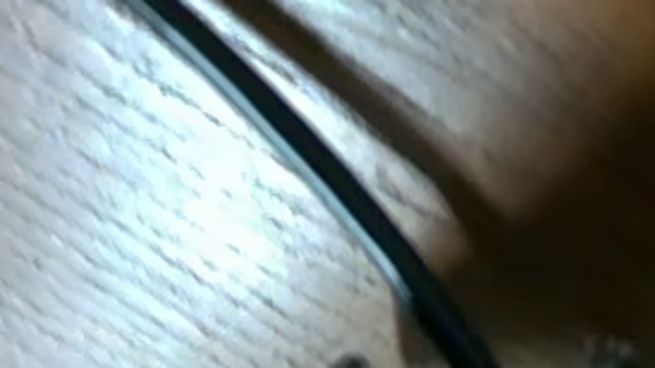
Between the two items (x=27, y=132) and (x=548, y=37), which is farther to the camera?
(x=27, y=132)

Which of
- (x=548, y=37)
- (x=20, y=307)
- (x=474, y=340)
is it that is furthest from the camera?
(x=20, y=307)

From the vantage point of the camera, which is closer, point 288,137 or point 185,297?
point 288,137

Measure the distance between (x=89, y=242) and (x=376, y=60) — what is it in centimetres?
5.2

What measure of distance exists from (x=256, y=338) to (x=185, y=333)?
0.036 feet

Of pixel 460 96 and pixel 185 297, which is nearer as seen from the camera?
pixel 460 96

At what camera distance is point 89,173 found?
0.351 ft

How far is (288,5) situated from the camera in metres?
0.085

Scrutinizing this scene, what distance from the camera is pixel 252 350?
115 mm

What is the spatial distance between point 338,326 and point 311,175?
2.4 cm

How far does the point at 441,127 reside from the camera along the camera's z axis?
0.086m

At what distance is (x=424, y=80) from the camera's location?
84 mm

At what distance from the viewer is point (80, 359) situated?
128 mm

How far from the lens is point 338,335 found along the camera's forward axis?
108 millimetres

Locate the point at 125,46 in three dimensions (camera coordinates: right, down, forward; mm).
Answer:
(-23, -16, 95)

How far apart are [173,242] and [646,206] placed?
0.062 meters

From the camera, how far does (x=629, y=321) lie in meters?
0.091

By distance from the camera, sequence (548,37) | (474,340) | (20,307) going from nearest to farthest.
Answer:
(548,37) < (474,340) < (20,307)

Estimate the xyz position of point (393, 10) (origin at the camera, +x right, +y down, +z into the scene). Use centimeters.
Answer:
(0.7, -1.8, 8.1)

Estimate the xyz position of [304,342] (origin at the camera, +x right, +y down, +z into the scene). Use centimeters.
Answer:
(-0.3, 2.2, 11.1)

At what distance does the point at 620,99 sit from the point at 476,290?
31 millimetres

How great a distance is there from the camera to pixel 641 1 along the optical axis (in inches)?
2.82
